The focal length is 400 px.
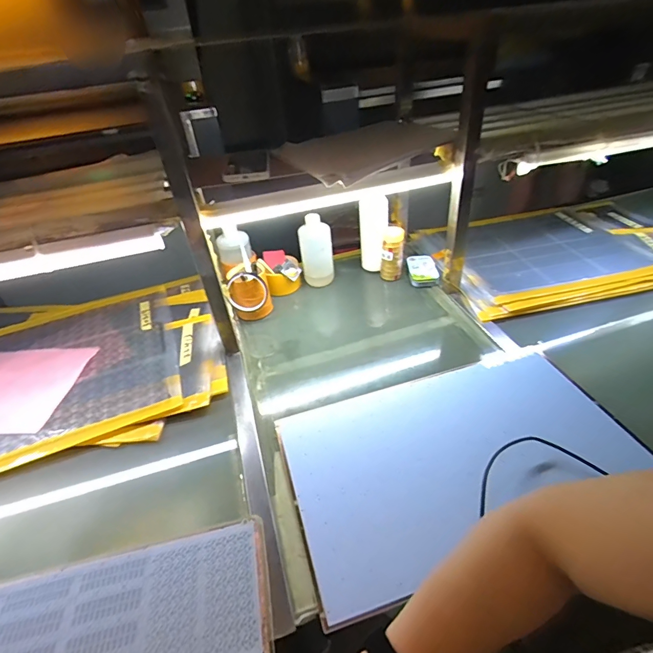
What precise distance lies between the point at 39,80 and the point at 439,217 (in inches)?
44.41

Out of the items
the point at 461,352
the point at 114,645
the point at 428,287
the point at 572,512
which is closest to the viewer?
the point at 572,512

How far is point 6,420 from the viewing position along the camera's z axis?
0.700m

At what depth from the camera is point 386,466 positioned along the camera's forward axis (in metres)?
0.573

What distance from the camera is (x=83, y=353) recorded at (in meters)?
0.800

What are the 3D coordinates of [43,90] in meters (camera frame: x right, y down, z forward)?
(-0.775, -0.646, 1.082)

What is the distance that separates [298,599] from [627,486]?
366 mm

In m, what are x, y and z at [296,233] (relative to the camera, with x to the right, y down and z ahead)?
(-0.069, -0.211, 0.893)

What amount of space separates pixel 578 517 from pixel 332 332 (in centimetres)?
78.4

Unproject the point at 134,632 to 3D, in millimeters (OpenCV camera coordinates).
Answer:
(-211, 337, 436)

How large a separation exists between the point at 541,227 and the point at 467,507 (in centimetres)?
86.6

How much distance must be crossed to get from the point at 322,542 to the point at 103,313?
0.706 m

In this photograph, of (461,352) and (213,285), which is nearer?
(213,285)

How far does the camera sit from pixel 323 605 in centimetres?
44.7

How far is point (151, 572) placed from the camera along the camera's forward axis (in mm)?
484

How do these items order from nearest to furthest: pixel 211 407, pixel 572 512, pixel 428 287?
pixel 572 512
pixel 211 407
pixel 428 287

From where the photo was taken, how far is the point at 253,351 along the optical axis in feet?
2.602

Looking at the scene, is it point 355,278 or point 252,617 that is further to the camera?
point 355,278

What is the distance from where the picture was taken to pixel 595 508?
11.23 inches

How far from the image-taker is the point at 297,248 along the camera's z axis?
36.30 inches

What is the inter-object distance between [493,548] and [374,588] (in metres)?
0.202

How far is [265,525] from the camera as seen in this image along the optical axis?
52.1 centimetres

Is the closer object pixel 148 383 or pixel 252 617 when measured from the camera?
pixel 252 617
